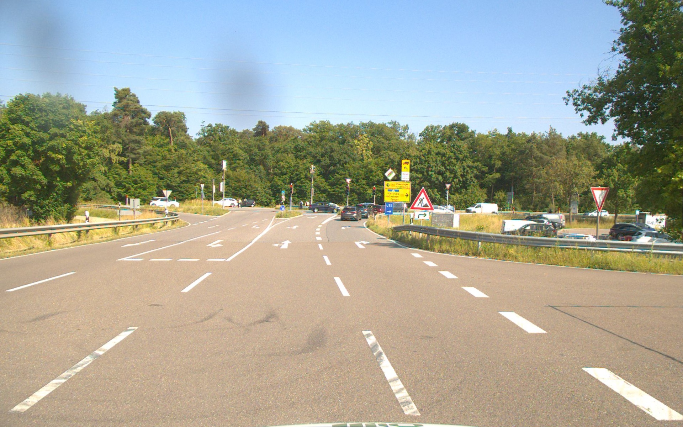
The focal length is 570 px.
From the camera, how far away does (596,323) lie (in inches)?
314

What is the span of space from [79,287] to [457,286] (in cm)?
736

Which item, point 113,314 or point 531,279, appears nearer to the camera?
point 113,314

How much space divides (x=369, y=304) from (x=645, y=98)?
14606 millimetres

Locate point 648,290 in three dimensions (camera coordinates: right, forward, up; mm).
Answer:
(6001, 11438, -1534)

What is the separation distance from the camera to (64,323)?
760 centimetres

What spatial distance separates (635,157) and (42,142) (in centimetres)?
3667

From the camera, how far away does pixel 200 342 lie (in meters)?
6.46

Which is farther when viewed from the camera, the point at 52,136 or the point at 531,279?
the point at 52,136

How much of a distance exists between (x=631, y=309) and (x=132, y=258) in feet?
43.7

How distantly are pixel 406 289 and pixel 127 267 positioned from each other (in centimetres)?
752

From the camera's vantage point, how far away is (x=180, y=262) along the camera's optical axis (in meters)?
16.1

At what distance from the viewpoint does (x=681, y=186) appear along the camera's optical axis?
1776cm

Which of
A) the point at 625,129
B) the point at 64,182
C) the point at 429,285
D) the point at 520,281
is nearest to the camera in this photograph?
the point at 429,285

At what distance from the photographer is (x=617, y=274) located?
14.3 m

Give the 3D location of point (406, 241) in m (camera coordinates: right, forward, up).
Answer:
(2.69, 25.96, -1.35)

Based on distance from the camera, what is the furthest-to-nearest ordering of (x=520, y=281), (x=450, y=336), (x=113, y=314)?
(x=520, y=281) → (x=113, y=314) → (x=450, y=336)

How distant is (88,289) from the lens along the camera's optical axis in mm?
10621

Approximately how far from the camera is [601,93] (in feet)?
69.1

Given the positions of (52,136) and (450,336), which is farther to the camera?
(52,136)

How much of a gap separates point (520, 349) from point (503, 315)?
195cm

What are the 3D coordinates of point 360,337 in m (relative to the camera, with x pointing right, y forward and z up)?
(0.16, 6.89, -1.45)

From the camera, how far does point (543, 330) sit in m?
7.47
